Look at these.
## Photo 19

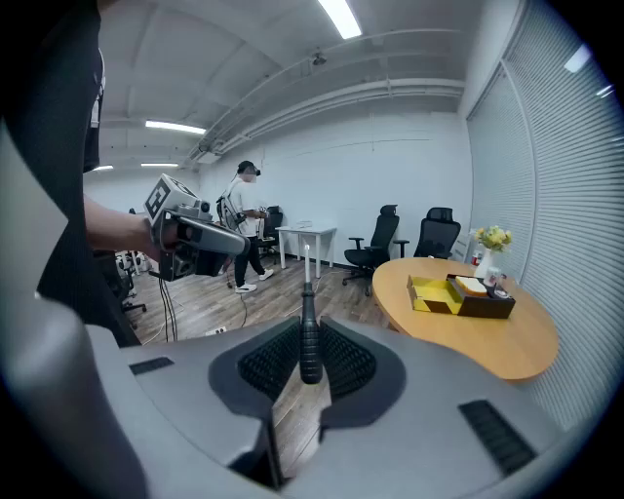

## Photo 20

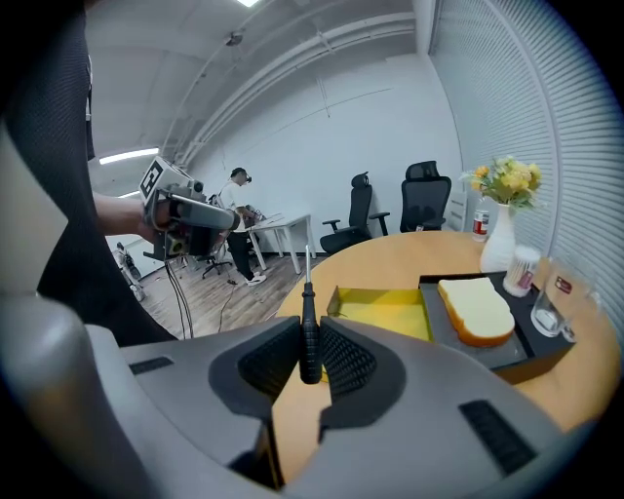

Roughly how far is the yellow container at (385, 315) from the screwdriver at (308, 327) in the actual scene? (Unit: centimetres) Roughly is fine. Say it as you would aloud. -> Twenty-five centimetres
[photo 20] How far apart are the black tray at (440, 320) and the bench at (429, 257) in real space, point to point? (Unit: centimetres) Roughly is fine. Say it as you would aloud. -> Thirty-six centimetres
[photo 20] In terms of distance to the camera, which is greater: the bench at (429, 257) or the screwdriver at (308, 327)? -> The bench
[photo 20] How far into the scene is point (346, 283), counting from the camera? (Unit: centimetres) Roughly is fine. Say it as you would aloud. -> Forty-three centimetres
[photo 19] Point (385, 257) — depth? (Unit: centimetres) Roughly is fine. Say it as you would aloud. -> One hundred eighty-two centimetres
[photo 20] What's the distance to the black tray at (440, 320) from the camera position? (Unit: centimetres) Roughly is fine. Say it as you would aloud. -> Seventeen centimetres
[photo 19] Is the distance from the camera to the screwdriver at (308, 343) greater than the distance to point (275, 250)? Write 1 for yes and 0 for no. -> 0
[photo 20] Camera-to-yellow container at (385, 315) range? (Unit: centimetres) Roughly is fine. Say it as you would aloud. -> Twenty-eight centimetres
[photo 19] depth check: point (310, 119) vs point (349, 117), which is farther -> Point (310, 119)
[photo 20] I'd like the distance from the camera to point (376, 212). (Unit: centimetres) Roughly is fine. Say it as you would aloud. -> One hundred seventy-nine centimetres
